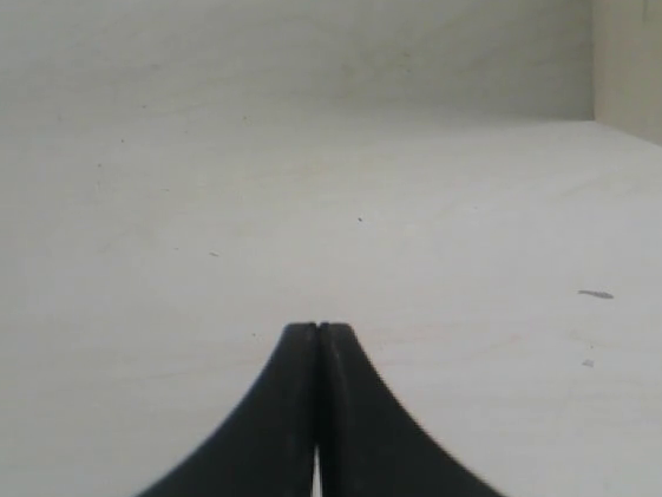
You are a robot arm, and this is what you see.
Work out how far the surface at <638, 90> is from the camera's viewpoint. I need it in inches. 7.1 in
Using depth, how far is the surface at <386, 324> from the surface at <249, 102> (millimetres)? 114 mm
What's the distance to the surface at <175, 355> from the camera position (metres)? 0.278 m
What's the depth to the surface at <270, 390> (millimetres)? 89 mm
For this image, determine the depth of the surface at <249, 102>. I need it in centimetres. 23.5 cm
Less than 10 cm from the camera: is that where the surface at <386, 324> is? no
